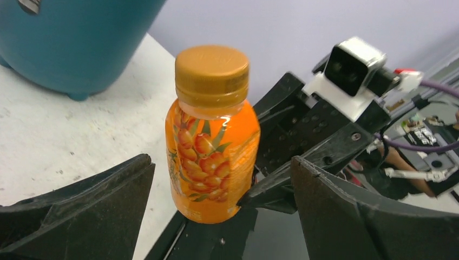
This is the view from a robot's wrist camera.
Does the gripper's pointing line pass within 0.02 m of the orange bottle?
no

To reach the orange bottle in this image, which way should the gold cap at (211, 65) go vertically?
down

